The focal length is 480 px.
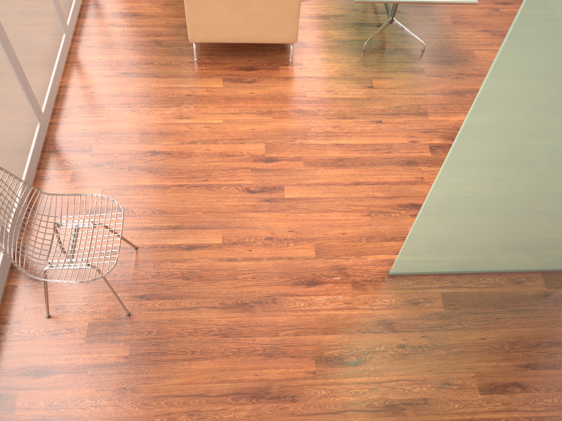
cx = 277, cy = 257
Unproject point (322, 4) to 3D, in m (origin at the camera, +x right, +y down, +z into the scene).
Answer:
(0.42, -2.35, 4.49)

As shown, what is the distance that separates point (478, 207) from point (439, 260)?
512 mm

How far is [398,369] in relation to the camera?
2666mm

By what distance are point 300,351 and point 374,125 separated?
6.28 feet

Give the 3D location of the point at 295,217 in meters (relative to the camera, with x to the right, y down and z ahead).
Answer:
(0.12, -0.26, 3.18)

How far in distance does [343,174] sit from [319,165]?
18cm

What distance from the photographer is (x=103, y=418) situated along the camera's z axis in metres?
2.45

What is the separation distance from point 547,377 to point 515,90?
168cm

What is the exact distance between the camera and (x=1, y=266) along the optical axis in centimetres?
276

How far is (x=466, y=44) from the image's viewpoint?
14.0 feet

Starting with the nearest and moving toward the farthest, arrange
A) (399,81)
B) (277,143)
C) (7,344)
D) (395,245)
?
(7,344) < (395,245) < (277,143) < (399,81)

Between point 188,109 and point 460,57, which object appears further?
point 460,57

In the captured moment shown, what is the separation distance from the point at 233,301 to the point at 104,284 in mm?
766

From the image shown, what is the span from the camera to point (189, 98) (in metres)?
3.73

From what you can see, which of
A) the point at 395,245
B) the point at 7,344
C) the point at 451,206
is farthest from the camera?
the point at 395,245

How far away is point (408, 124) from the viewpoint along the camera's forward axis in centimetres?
370

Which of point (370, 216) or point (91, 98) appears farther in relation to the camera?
point (91, 98)

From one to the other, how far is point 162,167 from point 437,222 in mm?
1877

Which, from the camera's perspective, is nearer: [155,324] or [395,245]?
[155,324]

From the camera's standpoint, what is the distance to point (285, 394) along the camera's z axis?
2560mm

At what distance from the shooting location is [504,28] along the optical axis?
4.43 metres

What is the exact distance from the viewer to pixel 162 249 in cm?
300

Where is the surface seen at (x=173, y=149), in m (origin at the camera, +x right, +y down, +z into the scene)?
(-0.74, -0.76, 3.44)
